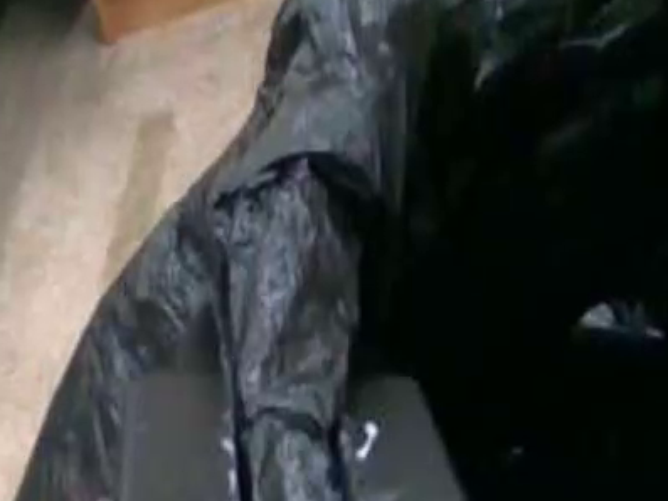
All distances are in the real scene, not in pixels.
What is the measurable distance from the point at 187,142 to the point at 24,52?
41.2 cm

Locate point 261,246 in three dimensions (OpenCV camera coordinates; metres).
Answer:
(-0.011, 0.000, 0.124)

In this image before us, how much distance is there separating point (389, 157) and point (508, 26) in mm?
35

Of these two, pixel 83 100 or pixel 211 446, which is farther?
pixel 83 100

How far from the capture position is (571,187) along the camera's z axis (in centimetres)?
17.9

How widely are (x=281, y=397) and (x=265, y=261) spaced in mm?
18

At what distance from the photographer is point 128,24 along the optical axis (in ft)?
3.581

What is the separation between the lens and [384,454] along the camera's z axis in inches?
4.31

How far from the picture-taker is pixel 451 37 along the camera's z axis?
15.3cm

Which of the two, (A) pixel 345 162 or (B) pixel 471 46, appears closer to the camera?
(A) pixel 345 162

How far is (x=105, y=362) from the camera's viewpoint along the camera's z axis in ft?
0.432

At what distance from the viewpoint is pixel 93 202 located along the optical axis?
2.728 feet

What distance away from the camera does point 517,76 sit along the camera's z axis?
0.535ft

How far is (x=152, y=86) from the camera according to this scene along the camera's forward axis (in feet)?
3.206

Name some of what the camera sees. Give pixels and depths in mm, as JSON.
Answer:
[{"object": "crinkly black bag", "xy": [658, 194], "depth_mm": 184}]

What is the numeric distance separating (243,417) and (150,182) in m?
0.746

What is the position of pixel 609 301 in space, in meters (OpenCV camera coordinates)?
(0.059, 0.009, 0.194)

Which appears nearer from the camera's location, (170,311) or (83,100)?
(170,311)
